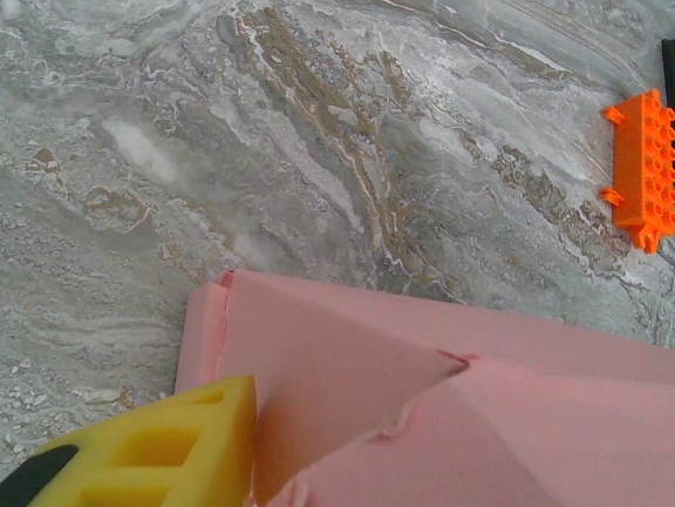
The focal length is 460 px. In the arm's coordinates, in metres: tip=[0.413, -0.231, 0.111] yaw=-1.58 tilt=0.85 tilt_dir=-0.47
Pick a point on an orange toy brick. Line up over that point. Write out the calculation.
Orange toy brick: pixel (640, 195)
Where the gripper would land: (202, 385)
Gap right in the picture: about 0.262 m
Gap up in the picture: about 0.109 m
Picture right, in the arm's axes = (cos(yaw), sin(yaw)) = (cos(-1.58), sin(-1.58)) = (-0.009, -1.000)
Picture up, in the arm's axes = (-sin(yaw), cos(yaw)) = (1.000, -0.009)
Move = gap right * picture right + gap up * picture up = 0.262 * (-0.009, -1.000) + 0.109 * (1.000, -0.009) = (0.107, -0.263) m
Goal = tip + move = (0.413, -0.231) + (0.107, -0.263) = (0.520, -0.494) m
Length of the move = sqrt(0.107^2 + (-0.263)^2) = 0.284 m
Lined up before moving (within 0.02 m)? 0.284 >= 0.02, so no
